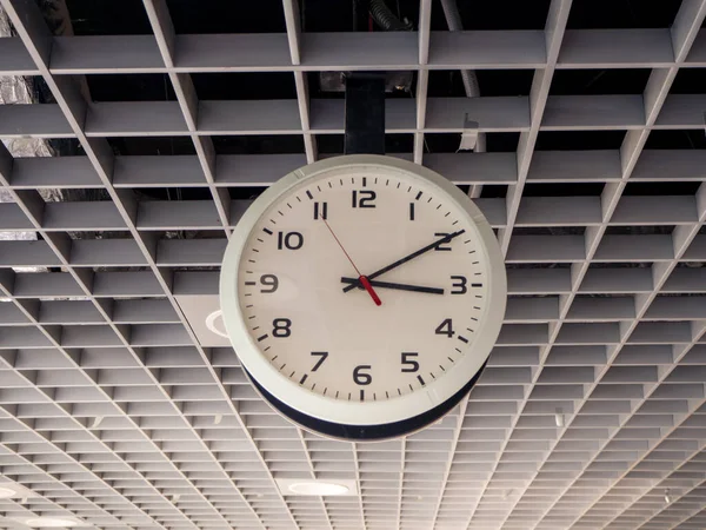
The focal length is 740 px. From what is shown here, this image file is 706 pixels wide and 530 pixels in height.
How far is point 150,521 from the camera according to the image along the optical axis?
25.0 ft

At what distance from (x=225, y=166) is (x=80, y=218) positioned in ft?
2.33

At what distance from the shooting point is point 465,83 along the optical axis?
92.9 inches

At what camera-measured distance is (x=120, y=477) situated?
6238 millimetres

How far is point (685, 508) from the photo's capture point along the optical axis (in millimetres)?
6840

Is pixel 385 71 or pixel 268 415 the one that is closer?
pixel 385 71

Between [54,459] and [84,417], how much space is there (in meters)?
1.04

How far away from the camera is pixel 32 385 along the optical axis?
445 cm

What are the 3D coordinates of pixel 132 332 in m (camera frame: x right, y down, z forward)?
(-1.19, 0.36, 4.00)

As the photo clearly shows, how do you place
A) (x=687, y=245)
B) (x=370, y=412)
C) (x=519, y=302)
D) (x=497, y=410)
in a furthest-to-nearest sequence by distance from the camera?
(x=497, y=410) > (x=519, y=302) > (x=687, y=245) > (x=370, y=412)

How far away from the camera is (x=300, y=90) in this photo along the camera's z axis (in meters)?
2.29

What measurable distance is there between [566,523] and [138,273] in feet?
18.3

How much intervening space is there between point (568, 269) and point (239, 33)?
6.25ft

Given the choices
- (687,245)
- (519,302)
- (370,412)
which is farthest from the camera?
(519,302)

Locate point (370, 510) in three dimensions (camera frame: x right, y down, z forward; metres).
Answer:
(0.16, 2.30, 6.98)

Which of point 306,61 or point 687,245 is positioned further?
point 687,245

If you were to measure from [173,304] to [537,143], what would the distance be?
1847 mm

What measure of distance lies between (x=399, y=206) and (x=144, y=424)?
4.05m

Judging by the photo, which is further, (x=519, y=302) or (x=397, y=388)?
(x=519, y=302)

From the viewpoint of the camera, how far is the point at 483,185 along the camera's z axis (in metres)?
2.98

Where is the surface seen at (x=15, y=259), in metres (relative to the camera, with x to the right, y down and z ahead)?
(-1.47, -0.02, 3.24)

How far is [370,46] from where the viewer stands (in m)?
2.16

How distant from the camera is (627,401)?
187 inches
